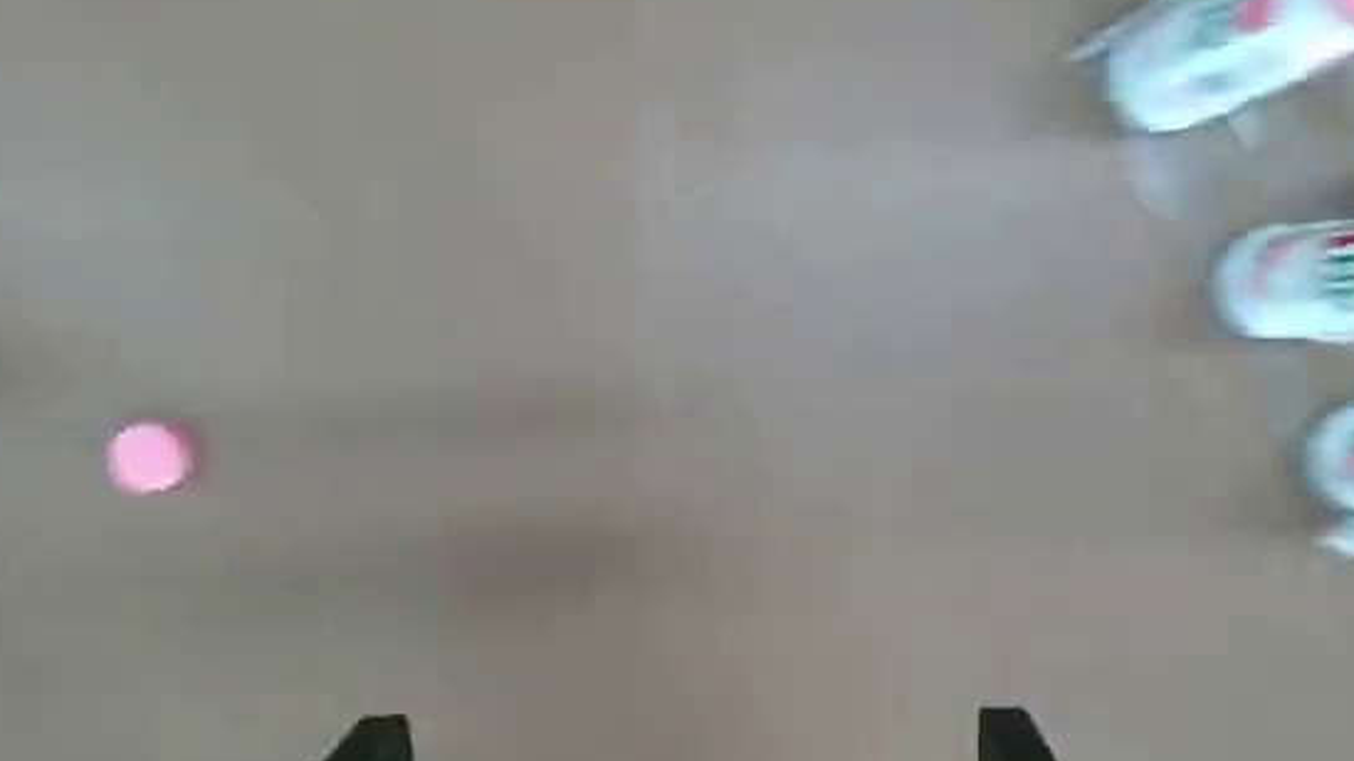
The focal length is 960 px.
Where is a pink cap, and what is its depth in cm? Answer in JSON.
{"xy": [151, 455], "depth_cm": 54.5}
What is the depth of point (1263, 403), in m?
0.583
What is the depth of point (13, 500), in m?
0.550
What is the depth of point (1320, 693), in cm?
60.5
